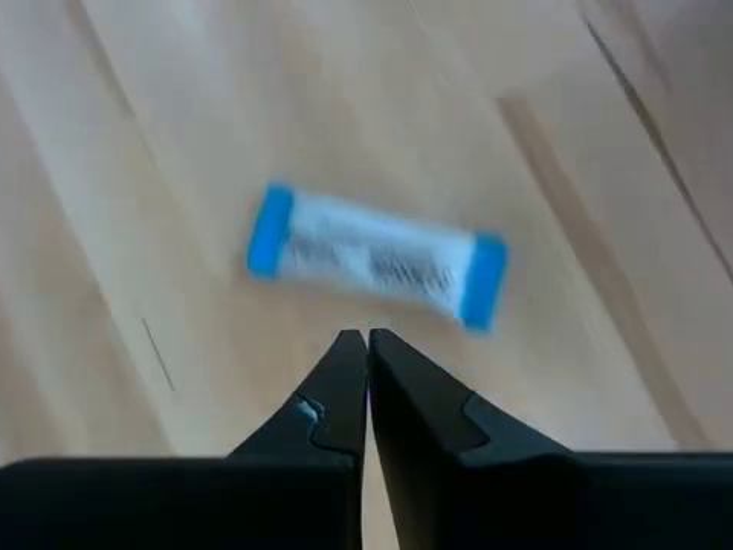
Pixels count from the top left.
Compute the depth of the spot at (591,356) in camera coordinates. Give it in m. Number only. 0.189
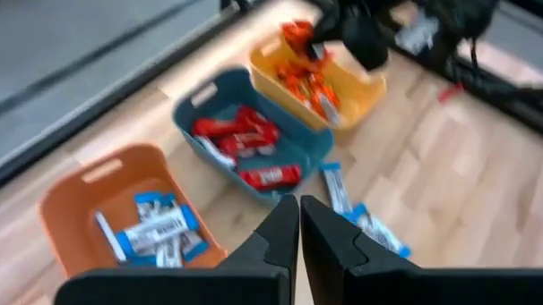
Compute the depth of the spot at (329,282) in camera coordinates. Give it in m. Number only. 0.070
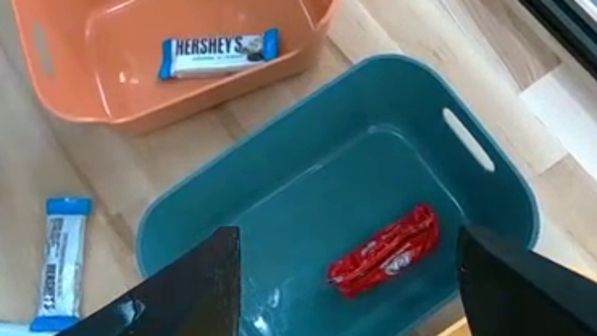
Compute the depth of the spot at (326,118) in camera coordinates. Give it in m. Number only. 0.338
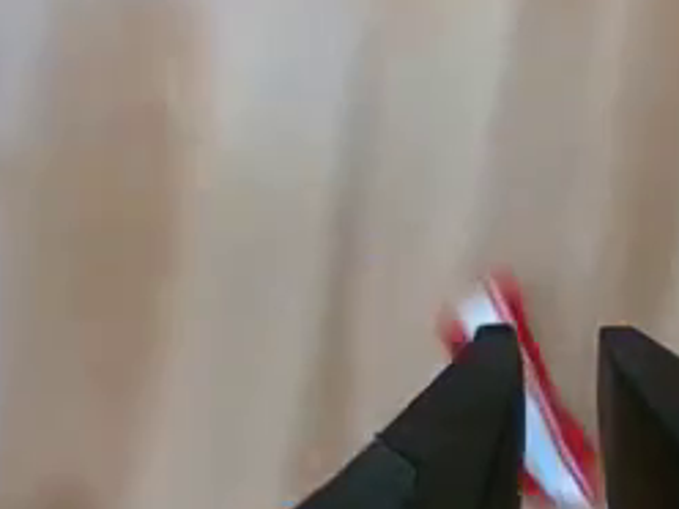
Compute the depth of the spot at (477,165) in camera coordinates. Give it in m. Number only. 0.287
